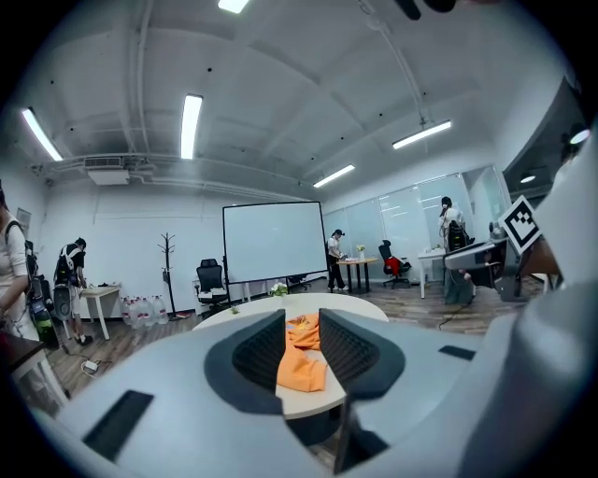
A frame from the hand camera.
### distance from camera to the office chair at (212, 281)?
8 feet.

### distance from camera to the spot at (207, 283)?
8 feet.

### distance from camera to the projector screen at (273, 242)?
5 feet.

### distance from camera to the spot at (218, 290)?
8 feet.

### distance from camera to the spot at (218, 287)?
8 feet.

